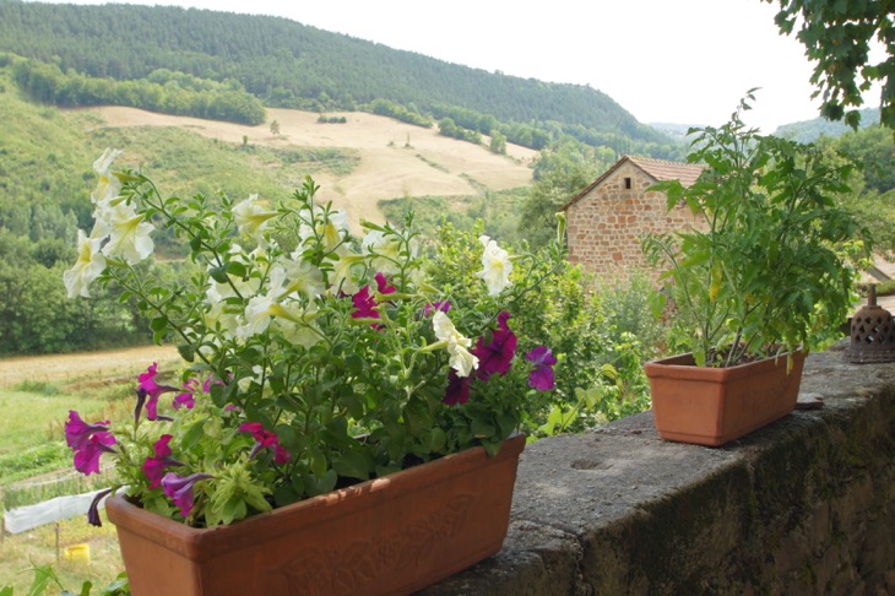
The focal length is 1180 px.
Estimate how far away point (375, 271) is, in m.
2.472
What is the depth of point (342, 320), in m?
2.433
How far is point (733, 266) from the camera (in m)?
2.644
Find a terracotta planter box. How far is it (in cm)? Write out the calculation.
Position in the image: (720, 397)
Edges: (652, 405), (797, 389)
Span in pixels = sqrt((797 - 652)^2 + (405 - 389)^2) = 146 px
Actual span ≈ 33.0 cm
Depth = focal length * actual span / span in pixels = 1180 * 33.0 / 146 = 266.7 cm
